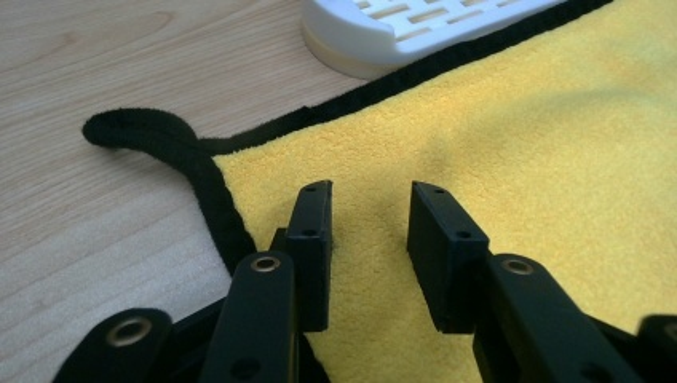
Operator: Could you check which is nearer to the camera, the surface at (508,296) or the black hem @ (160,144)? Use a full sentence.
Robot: The surface at (508,296) and the black hem @ (160,144) differ in depth, and the closer of them is the surface at (508,296).
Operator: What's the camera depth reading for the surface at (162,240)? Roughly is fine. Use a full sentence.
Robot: Along the camera's viewing axis, the surface at (162,240) is 109 mm out.
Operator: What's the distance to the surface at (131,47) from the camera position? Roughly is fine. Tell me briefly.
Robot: The depth of the surface at (131,47) is 151 mm.
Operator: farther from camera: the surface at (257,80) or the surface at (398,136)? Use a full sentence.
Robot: Of the surface at (257,80) and the surface at (398,136), the more distant from the viewpoint is the surface at (257,80).
